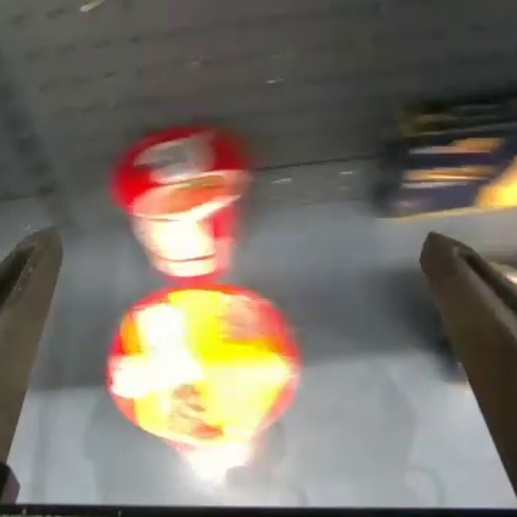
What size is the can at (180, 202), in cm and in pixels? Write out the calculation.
Physical span ≈ 13.4 cm
Opposite edges: (180, 128), (180, 277)
Apparent span = 277 - 128 = 149 px
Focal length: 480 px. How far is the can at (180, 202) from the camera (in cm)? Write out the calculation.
Distance = focal length · physical span / apparent span = 480 · 13.4 / 149 = 43.2 cm
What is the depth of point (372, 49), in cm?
39.0
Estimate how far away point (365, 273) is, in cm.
44.3
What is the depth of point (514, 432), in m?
0.09
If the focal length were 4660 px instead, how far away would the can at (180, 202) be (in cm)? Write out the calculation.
Distance = focal length · physical span / apparent span = 4660 · 13.4 / 149 = 419.1 cm
